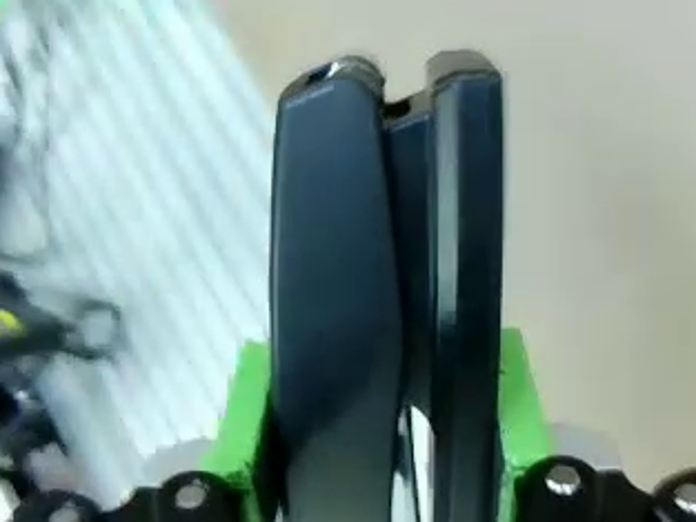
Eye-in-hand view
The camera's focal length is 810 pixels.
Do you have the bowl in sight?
No.
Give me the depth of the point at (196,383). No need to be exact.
Roughly 0.67m.
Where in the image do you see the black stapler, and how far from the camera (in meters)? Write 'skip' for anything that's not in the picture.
(379,238), 0.12m
